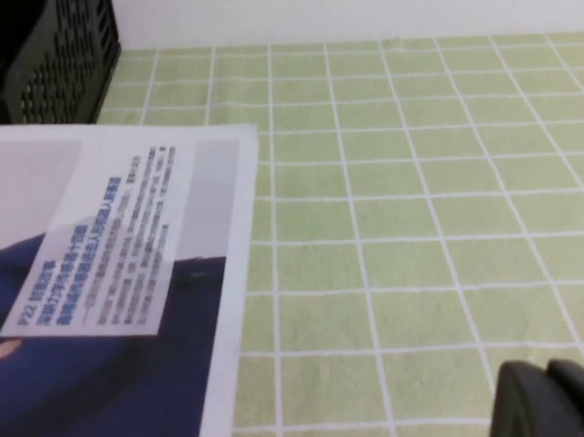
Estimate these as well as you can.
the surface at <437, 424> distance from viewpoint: 27.8cm
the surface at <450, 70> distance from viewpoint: 52.3cm
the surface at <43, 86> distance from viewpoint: 35.2cm
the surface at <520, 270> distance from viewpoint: 35.1cm
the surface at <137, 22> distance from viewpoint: 53.9cm
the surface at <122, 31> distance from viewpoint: 54.2cm
